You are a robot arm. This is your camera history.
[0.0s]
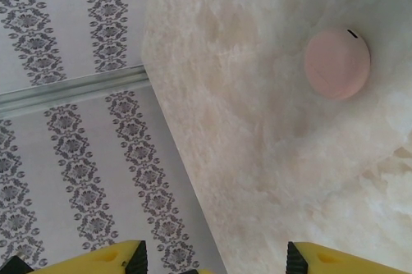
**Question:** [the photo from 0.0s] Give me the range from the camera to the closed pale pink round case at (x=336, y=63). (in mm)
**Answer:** 209 mm

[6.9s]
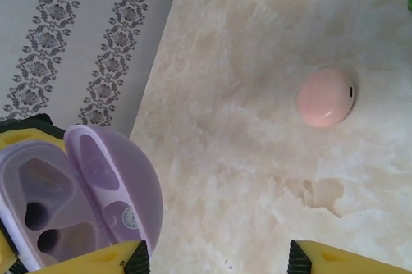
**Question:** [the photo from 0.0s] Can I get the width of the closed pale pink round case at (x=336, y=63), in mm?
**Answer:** 46 mm

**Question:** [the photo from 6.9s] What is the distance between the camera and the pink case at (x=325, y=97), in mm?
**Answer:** 253 mm

